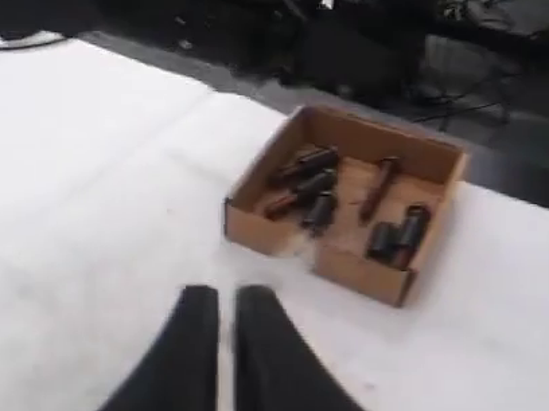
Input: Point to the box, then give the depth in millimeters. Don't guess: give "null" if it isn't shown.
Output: (343, 249), 486 millimetres
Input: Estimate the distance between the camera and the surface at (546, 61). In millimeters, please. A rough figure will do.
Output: 2189 millimetres
